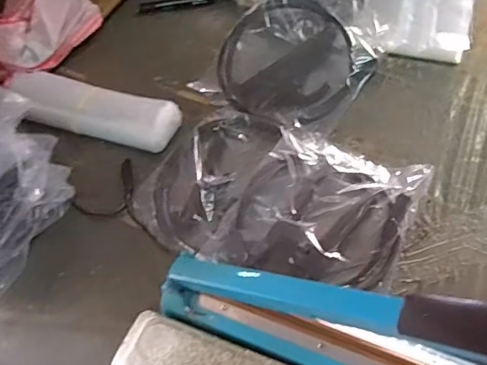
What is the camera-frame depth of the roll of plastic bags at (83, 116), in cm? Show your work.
Opposite edges: (6, 86), (179, 127)
Physical span across the line of sight ≈ 27.9 cm
Apparent span = √((179 - 6)² + (127 - 86)²) = 178 px
Focal length ≈ 480 px
Depth = focal length × physical span / apparent span = 480 × 27.9 / 178 = 75.2 cm
